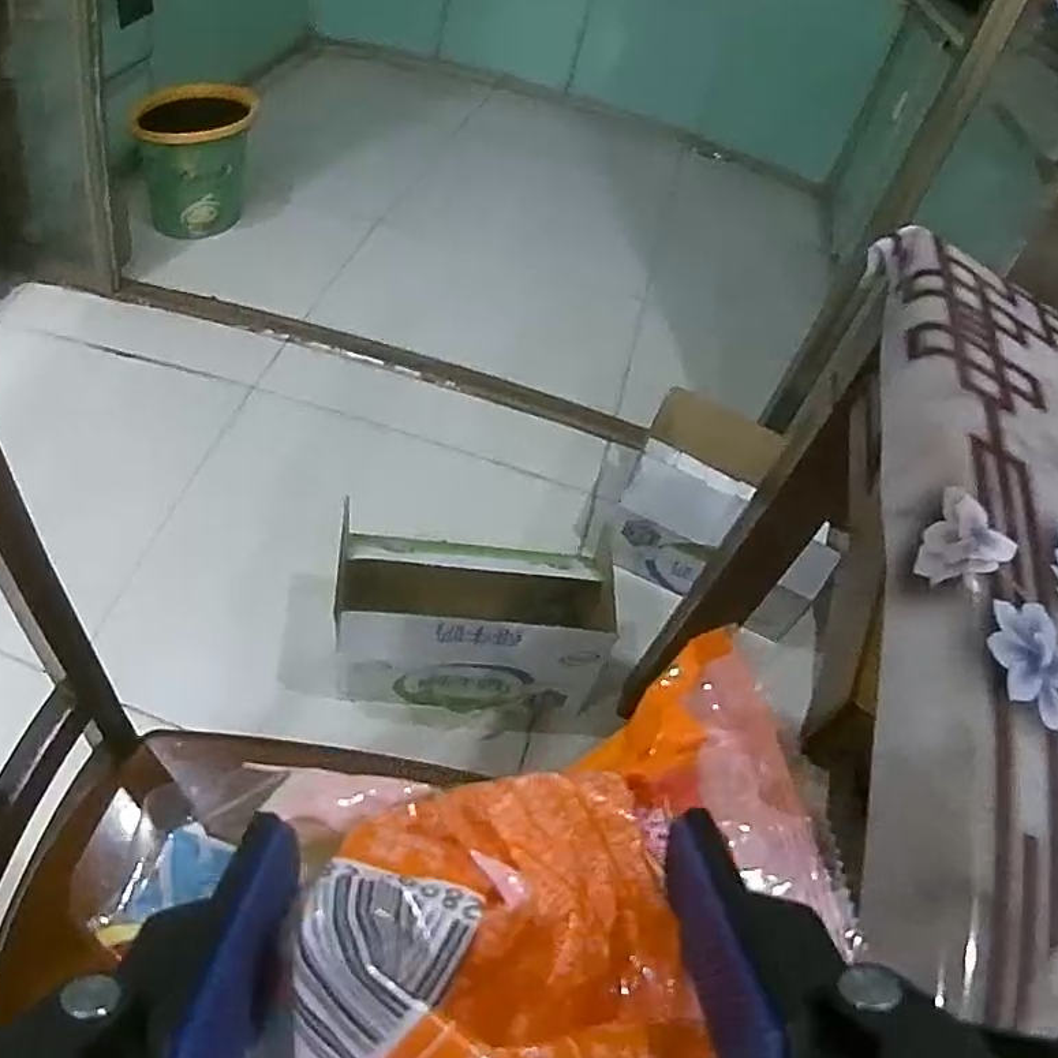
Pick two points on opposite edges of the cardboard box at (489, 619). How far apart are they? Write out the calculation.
Physical span ≈ 31.9 cm
Opposite edges: (335, 601), (614, 635)
Span in the image = √((614 − 335)² + (635 − 601)²) = 281 px
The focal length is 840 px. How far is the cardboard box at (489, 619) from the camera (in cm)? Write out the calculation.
Distance from the camera = focal length × physical span ÷ span in the image = 840 × 31.9 ÷ 281 = 95.4 cm
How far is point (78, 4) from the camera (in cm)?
92.9
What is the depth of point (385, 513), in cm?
123.0
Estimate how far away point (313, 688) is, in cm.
106.5
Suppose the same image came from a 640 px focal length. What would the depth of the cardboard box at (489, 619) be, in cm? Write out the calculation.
Distance from the camera = focal length × physical span ÷ span in the image = 640 × 31.9 ÷ 281 = 72.7 cm
